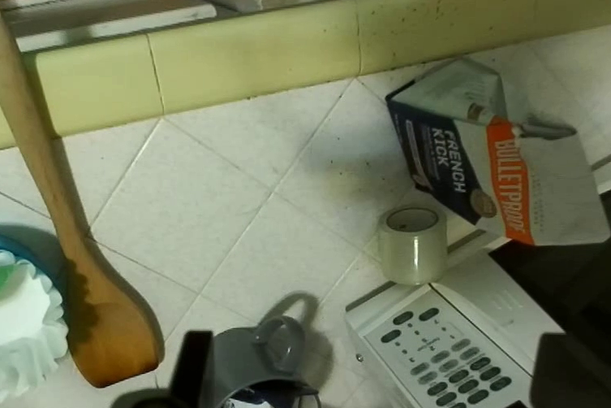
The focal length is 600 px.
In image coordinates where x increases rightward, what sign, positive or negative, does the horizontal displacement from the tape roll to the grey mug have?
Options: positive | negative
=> negative
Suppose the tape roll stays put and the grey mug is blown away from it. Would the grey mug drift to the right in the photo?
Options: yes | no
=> no
